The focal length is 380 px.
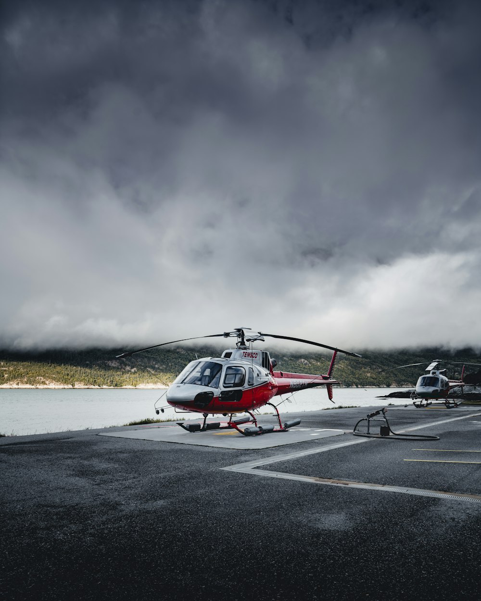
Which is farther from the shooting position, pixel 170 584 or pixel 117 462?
pixel 117 462

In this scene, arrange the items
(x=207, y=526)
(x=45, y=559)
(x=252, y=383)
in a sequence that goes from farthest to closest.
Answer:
(x=252, y=383)
(x=207, y=526)
(x=45, y=559)

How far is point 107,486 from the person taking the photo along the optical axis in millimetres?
7098

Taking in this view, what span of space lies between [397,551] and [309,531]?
1.07 meters

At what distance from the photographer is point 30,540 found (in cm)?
456

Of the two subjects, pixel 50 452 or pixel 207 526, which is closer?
pixel 207 526

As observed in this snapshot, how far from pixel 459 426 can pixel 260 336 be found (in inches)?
449

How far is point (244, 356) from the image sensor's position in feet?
53.5

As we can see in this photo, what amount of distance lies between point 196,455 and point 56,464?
343cm

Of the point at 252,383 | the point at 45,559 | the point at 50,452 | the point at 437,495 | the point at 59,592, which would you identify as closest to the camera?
the point at 59,592

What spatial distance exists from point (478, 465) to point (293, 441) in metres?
5.59

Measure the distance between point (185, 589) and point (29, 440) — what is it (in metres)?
12.0

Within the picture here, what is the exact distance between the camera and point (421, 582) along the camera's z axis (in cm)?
361

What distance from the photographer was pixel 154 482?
24.1 ft

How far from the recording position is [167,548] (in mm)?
4355

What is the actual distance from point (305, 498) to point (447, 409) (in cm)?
3360

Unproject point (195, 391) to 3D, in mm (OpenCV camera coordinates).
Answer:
(-1603, 3232, 13492)

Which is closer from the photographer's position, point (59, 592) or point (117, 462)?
point (59, 592)

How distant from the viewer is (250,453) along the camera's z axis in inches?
426

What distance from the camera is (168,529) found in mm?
4926

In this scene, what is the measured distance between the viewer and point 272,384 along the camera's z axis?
1695cm

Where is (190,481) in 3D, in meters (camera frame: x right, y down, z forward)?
(-1.00, 3.58, 7.50)

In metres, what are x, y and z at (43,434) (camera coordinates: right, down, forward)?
(-7.77, 5.29, 14.90)
